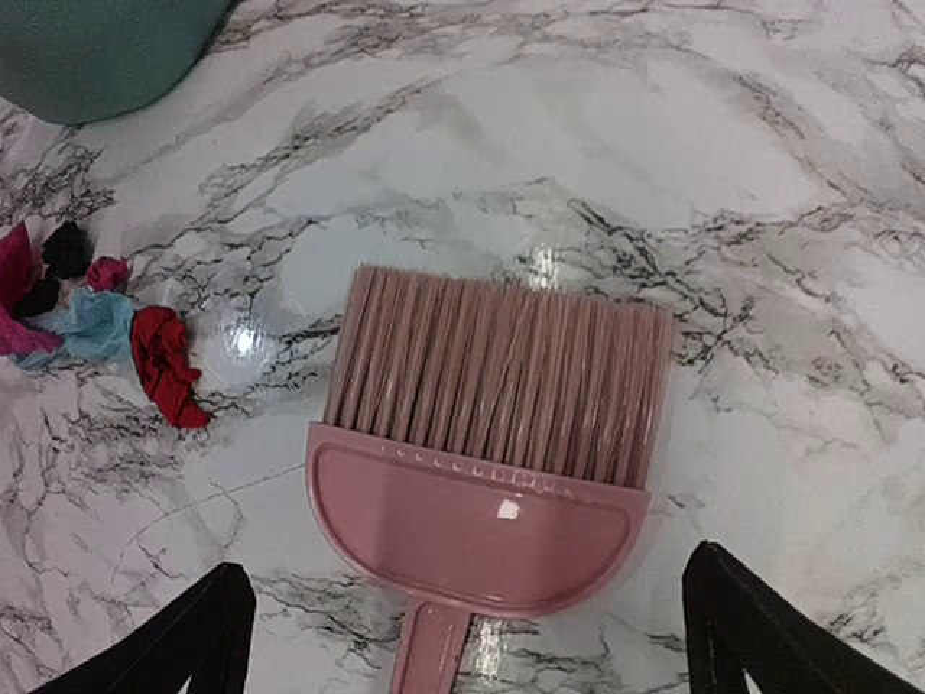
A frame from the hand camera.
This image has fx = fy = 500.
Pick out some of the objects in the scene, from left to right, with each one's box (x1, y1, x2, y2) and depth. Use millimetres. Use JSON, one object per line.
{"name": "blue crumpled paper", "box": [10, 288, 134, 370], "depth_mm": 197}
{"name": "pink crumpled paper", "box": [87, 256, 130, 292], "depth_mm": 213}
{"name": "pink brush", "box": [306, 267, 672, 694], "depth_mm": 166}

